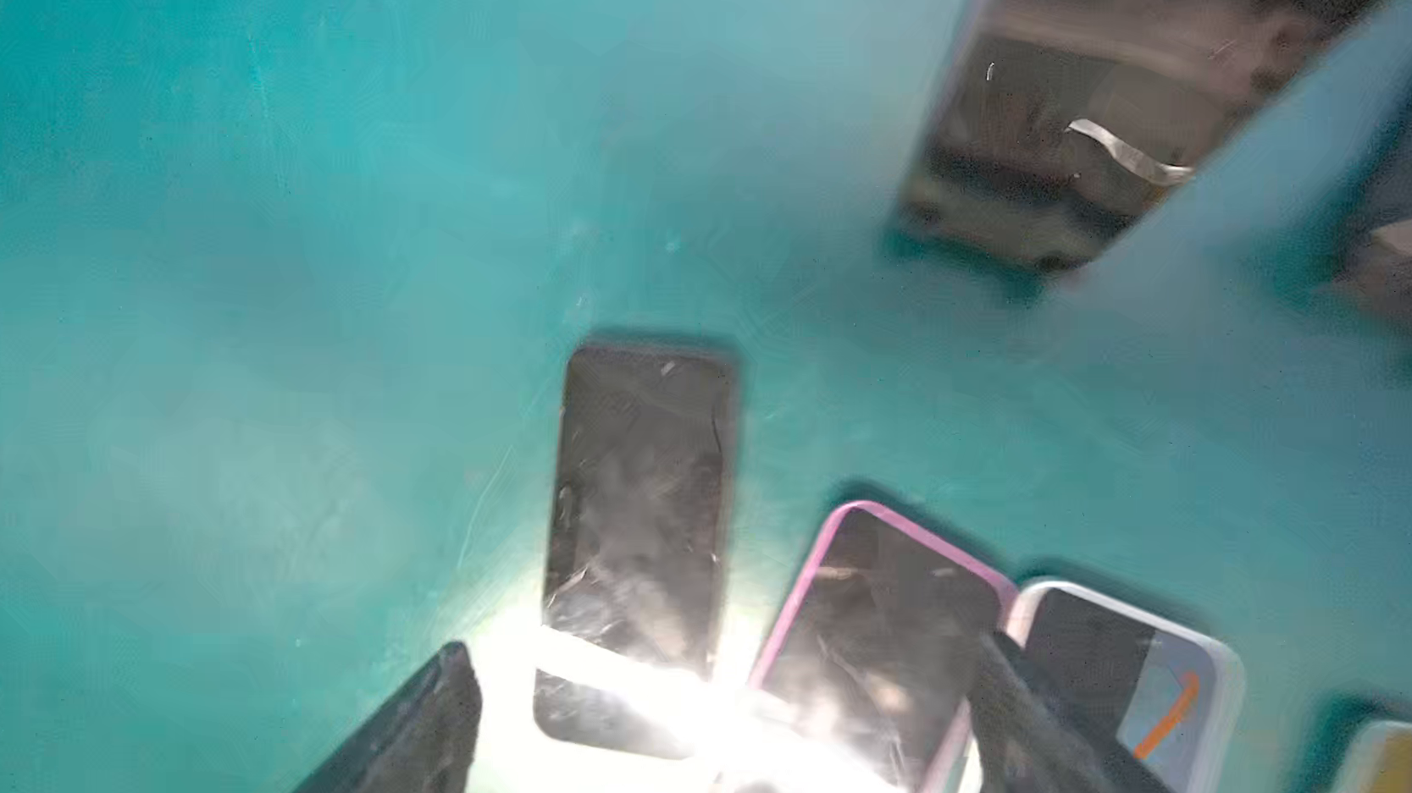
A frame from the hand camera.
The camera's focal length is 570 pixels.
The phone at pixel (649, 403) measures seven centimetres across.
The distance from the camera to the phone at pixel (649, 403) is twenty-four centimetres.
